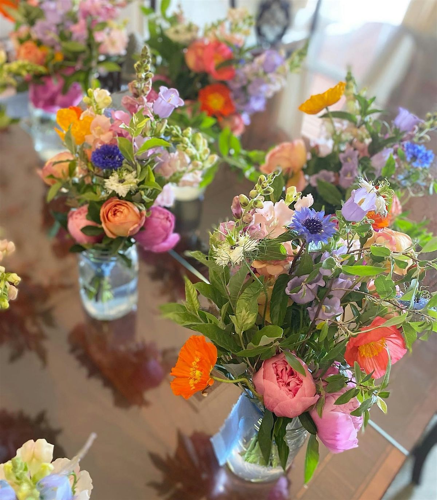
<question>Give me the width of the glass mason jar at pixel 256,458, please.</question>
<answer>The physical width of the glass mason jar at pixel 256,458 comes out to 6.9 cm.</answer>
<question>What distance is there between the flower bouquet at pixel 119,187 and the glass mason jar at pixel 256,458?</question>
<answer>The estimated distance from the glass mason jar at pixel 256,458 to the flower bouquet at pixel 119,187 is 34.9 cm.</answer>
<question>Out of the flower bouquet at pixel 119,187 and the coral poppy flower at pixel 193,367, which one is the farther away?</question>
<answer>Of the flower bouquet at pixel 119,187 and the coral poppy flower at pixel 193,367, the more distant from the viewpoint is the flower bouquet.</answer>
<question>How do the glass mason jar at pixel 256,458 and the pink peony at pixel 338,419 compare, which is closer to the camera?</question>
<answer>Depth-wise, of the glass mason jar at pixel 256,458 and the pink peony at pixel 338,419, the nearer is the pink peony.</answer>
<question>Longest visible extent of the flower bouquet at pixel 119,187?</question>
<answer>From one end to the other, the flower bouquet at pixel 119,187 is roughly 32.5 cm.</answer>
